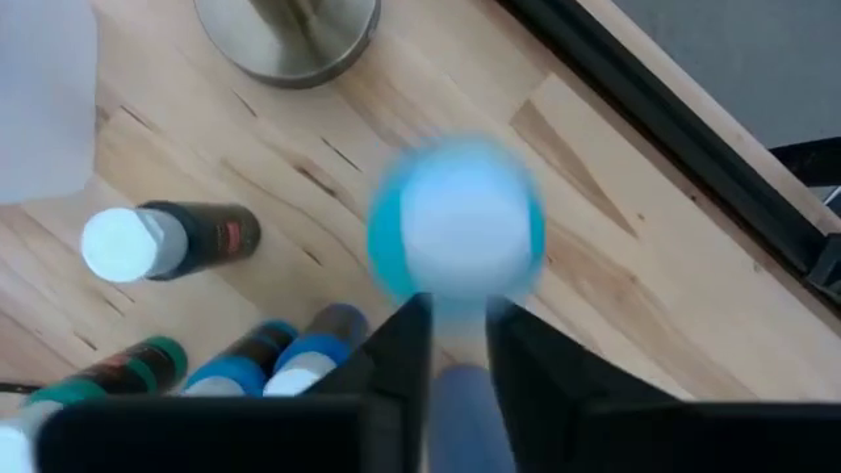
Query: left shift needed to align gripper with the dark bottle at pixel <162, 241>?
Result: Yes
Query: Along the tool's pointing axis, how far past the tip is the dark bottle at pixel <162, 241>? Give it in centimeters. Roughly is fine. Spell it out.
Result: Five centimetres
